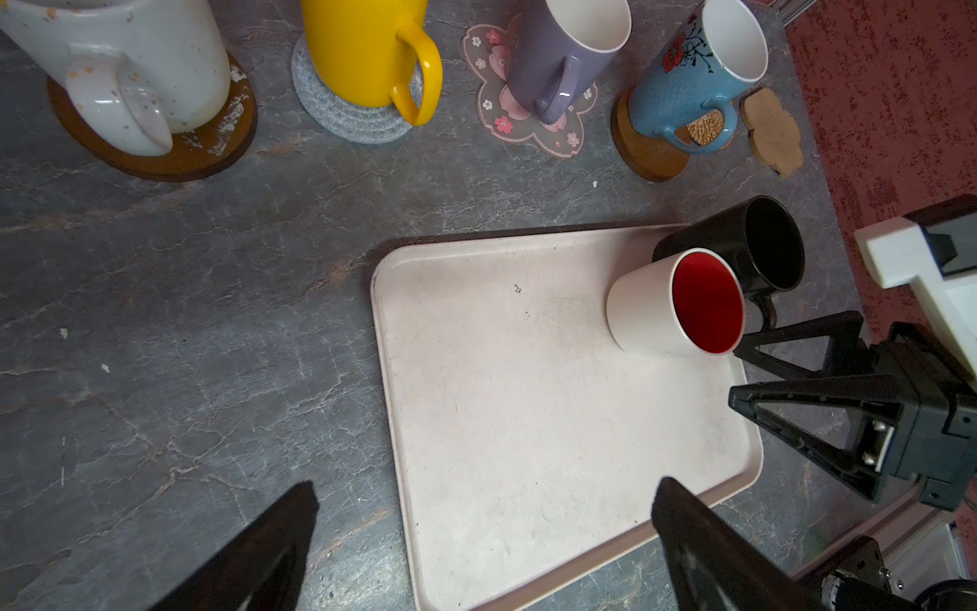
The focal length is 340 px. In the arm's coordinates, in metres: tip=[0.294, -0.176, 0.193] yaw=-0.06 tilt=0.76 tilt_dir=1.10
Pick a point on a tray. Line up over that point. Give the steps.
Tray: at (528, 423)
Spot straight below the gripper: (401, 424)
Offset right in the image ~ 0.107 m
Offset up in the image ~ -0.004 m
Image right, in the arm's axes = (cos(yaw), sin(yaw)) = (cos(-0.06), sin(-0.06)) = (0.998, -0.060)
Image up, in the arm's axes = (-sin(yaw), cos(yaw)) = (0.060, 0.998)
Move = offset right * image right + offset up * image up = 0.107 * (0.998, -0.060) + (-0.004) * (0.060, 0.998) = (0.107, -0.010) m
Target = tip + move = (0.294, -0.176) + (0.107, -0.010) = (0.401, -0.186) m
Distance to move = sqrt(0.107**2 + (-0.010)**2) = 0.107 m
Lined up before the move (within 0.02 m)? 0.107 >= 0.02, so no
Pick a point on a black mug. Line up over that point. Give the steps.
Black mug: at (702, 238)
Spot straight below the gripper: (401, 424)
Offset right in the image ~ 0.262 m
Offset up in the image ~ 0.152 m
Image right, in the arm's axes = (cos(yaw), sin(yaw)) = (cos(-0.06), sin(-0.06)) = (0.998, -0.060)
Image up, in the arm's axes = (-sin(yaw), cos(yaw)) = (0.060, 0.998)
Move = offset right * image right + offset up * image up = 0.262 * (0.998, -0.060) + 0.152 * (0.060, 0.998) = (0.271, 0.136) m
Target = tip + move = (0.294, -0.176) + (0.271, 0.136) = (0.565, -0.040) m
Distance to move = sqrt(0.271**2 + 0.136**2) = 0.303 m
Lined up before the move (within 0.02 m)? 0.303 >= 0.02, so no
